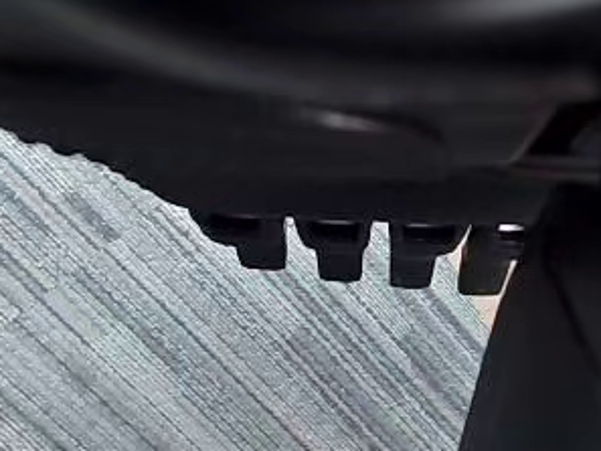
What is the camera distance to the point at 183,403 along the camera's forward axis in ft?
1.659

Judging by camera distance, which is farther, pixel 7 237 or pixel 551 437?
pixel 7 237

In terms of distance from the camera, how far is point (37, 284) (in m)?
0.512

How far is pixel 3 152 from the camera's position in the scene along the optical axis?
0.532 metres

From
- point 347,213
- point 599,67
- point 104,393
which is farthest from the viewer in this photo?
point 104,393

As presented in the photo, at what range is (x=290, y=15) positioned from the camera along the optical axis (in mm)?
47

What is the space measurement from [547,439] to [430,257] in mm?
66

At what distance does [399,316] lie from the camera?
55.7 cm

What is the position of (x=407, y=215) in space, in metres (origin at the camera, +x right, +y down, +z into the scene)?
(0.015, -0.001, 0.083)

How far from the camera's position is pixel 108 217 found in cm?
53.4

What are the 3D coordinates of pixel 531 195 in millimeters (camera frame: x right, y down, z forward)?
(27, -4, 70)

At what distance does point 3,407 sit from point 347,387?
273mm

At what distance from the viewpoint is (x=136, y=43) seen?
0.050 meters

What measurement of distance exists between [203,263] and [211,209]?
452mm

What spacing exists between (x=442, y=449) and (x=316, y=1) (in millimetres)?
550

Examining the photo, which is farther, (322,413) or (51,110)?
(322,413)

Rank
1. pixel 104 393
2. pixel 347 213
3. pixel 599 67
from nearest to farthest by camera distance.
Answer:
pixel 599 67, pixel 347 213, pixel 104 393

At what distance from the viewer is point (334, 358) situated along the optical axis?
0.537 meters

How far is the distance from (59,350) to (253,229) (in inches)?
17.29

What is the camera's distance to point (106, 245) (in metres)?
0.528

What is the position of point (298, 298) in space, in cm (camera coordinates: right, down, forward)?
(-0.2, 6.5, 54.4)

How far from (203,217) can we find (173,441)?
439mm

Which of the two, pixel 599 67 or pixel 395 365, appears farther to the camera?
pixel 395 365
